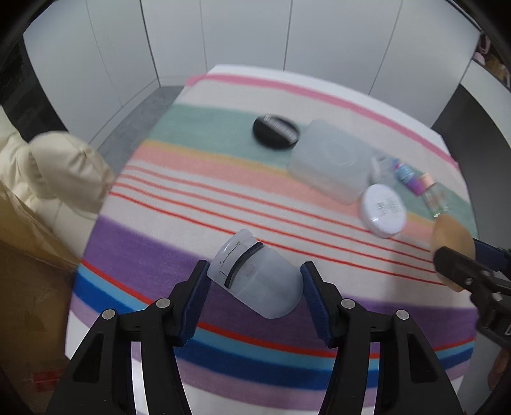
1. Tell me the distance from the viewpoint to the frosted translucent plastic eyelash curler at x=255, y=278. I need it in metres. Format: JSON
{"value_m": 0.108}
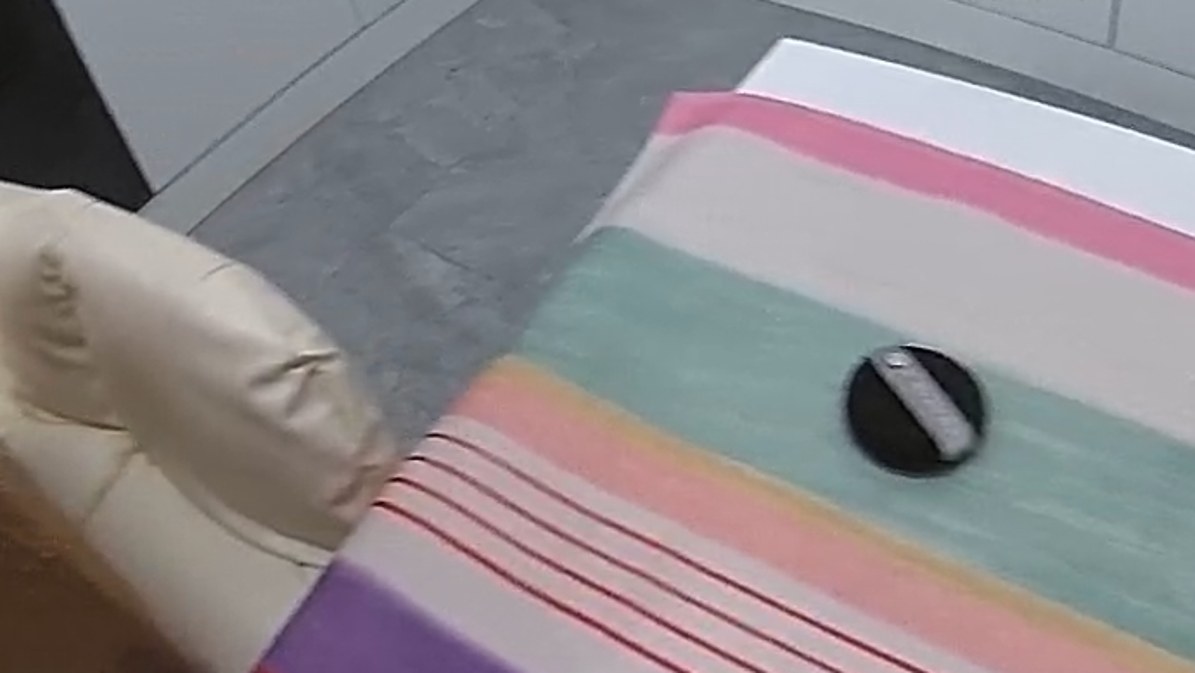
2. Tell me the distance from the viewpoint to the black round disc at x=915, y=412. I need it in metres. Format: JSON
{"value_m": 0.381}
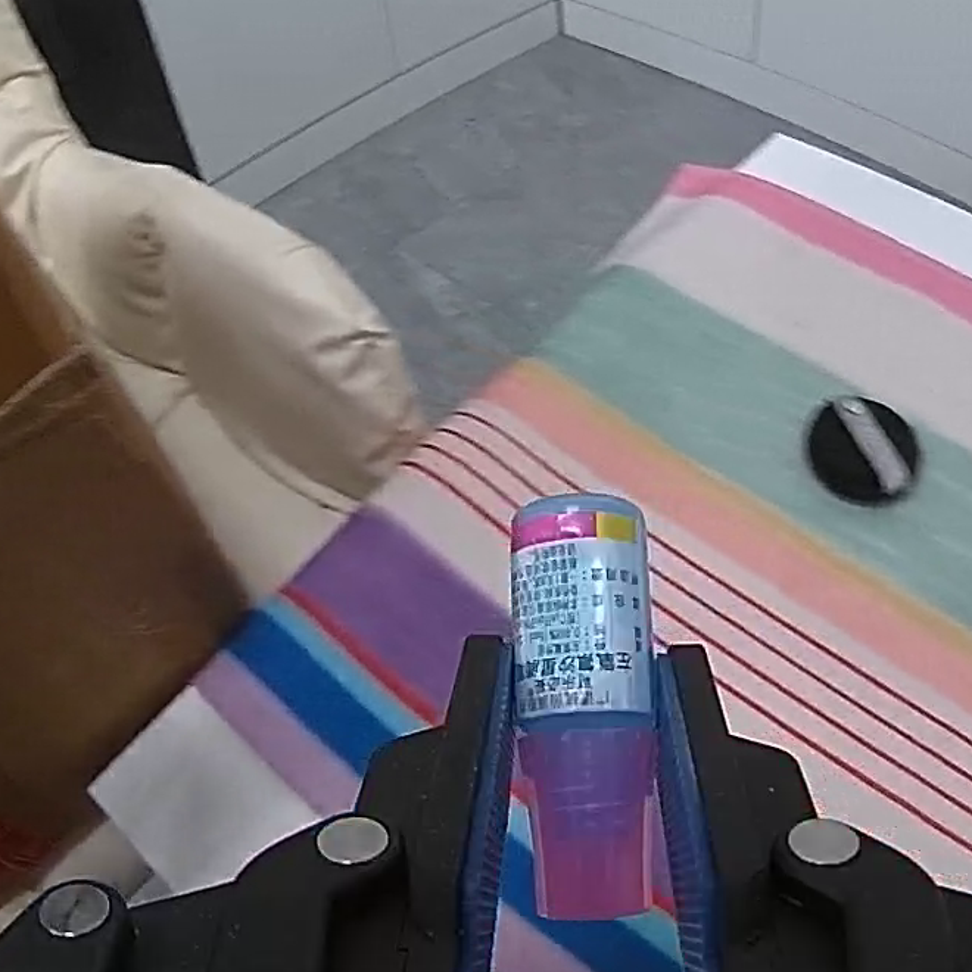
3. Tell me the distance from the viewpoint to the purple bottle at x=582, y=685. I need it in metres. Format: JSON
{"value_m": 0.111}
